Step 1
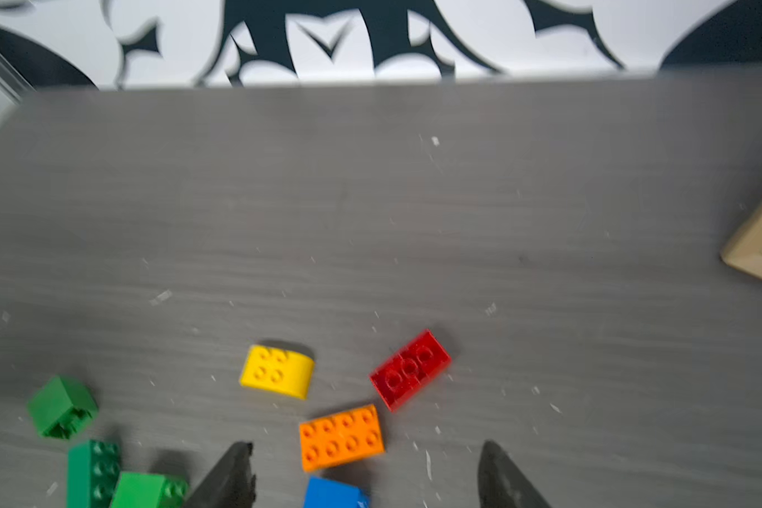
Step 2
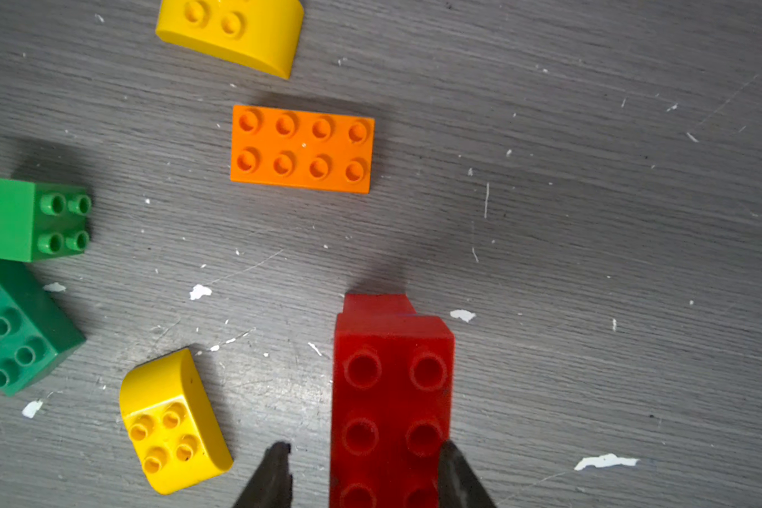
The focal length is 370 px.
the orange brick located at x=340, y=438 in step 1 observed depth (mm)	282
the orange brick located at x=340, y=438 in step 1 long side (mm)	62
